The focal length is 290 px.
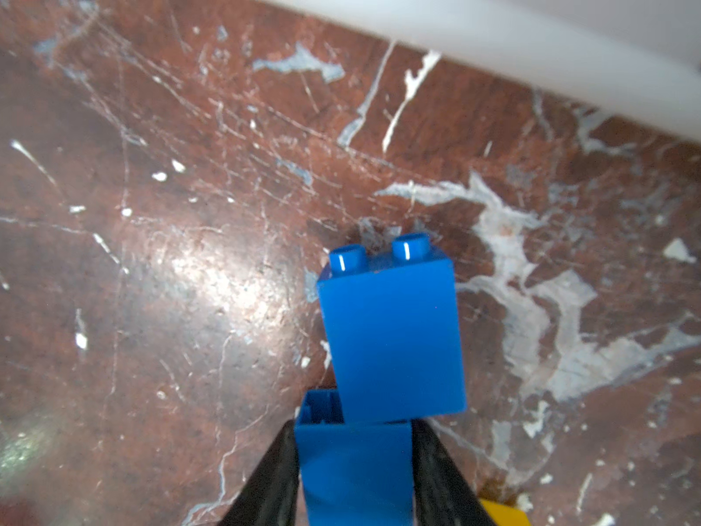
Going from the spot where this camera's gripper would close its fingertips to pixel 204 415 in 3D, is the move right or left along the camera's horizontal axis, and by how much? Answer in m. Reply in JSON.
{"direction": "left", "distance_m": 0.049}

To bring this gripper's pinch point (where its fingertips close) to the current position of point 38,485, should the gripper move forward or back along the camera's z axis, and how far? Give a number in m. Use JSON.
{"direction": "forward", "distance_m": 0.020}

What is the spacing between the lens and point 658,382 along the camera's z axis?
87 mm

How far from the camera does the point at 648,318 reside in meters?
0.082

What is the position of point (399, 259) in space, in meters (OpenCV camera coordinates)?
(0.012, -0.001, 0.072)

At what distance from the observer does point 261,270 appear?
3.40 inches

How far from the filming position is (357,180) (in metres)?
0.078

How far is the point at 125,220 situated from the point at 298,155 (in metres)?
0.053

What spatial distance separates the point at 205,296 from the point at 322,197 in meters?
0.045

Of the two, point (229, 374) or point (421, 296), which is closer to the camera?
point (421, 296)

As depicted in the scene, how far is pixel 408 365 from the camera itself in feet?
0.241

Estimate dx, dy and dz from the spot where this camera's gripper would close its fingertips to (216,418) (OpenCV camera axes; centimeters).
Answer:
(-4.5, -0.2, 0.6)

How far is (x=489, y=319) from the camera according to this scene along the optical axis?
85 mm

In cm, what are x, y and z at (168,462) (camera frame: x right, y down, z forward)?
(-6.6, 6.7, 10.7)

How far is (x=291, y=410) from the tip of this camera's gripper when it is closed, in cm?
2.0

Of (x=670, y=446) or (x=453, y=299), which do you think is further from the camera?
(x=670, y=446)

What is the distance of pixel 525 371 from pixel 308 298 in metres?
0.068

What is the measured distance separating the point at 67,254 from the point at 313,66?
8.8cm

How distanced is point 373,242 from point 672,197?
76 mm

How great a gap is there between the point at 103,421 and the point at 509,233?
0.144 metres

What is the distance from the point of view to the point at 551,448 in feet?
0.311

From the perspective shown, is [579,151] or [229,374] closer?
[579,151]

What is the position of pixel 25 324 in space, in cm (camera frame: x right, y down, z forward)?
(-10.5, 1.8, 9.6)

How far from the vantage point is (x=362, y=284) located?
0.069m

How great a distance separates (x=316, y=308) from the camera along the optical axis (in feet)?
0.289
